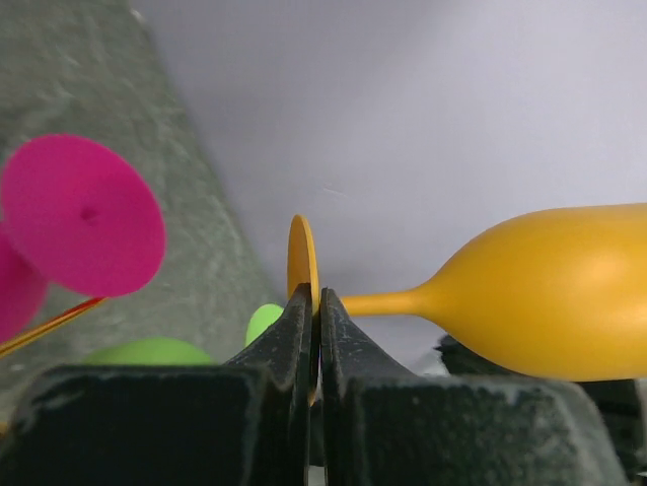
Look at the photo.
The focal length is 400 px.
Which of the surface at column 237, row 212 and the surface at column 456, row 314 is at the greater distance from the camera?
Answer:
surface at column 237, row 212
In this image, is the surface at column 77, row 41 over 0.2 m away from the camera? True or false?
Answer:
true
Need to know if the surface at column 277, row 200 is further from the camera than the surface at column 542, row 320. True or false?
Answer:
true
Does the surface at column 80, row 81 lie beyond 1 m of the camera? True or false?
Answer:
false
Depth reading at the surface at column 404, row 60 in metres? Digits only.
Answer:
0.680
how far apart the surface at column 277, row 200 and the surface at column 404, row 60
In metres, please. Digits only.
Answer:
0.357
Determine the distance from the surface at column 237, row 212 to the surface at column 542, row 320. In metres, please. Digits only.
Answer:
0.767
